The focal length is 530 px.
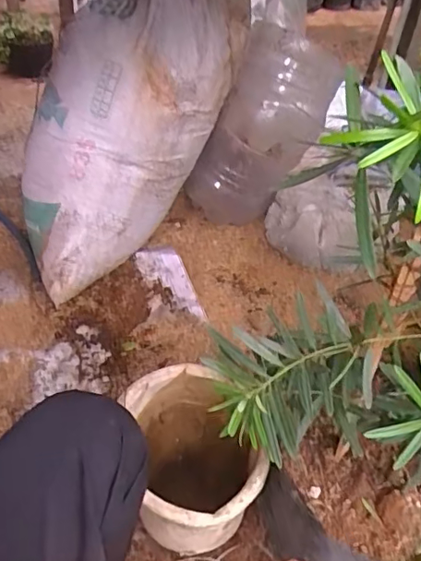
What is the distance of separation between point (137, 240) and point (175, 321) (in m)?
0.197

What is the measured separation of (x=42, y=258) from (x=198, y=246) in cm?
37.1

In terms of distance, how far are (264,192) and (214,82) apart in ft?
1.134

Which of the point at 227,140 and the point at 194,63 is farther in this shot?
the point at 227,140

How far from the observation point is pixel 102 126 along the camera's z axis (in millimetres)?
970

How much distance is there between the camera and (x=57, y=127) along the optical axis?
3.198 feet

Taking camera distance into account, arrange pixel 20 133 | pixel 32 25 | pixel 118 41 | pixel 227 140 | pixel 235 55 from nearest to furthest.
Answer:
1. pixel 118 41
2. pixel 235 55
3. pixel 227 140
4. pixel 20 133
5. pixel 32 25

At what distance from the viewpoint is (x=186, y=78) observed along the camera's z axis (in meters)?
0.936

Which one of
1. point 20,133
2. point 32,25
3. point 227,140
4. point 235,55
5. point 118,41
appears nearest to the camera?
point 118,41

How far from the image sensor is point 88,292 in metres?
1.118

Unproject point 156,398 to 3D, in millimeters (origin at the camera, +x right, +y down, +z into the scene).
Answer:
(-84, 181, 819)

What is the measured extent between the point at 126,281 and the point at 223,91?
0.450 meters

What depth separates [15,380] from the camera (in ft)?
3.051

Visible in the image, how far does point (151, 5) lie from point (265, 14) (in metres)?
0.491

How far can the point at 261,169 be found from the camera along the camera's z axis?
1198 millimetres

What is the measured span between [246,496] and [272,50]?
2.641 feet

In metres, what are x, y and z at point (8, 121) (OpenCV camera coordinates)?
(-0.597, -0.471, 1.506)

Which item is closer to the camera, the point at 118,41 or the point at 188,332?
the point at 118,41

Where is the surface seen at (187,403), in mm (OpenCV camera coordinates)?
(-36, 192, 835)

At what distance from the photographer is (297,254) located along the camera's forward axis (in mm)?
1230

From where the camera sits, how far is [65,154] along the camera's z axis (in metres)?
0.996

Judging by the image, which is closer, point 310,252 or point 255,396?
point 255,396

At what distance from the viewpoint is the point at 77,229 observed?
104.8cm
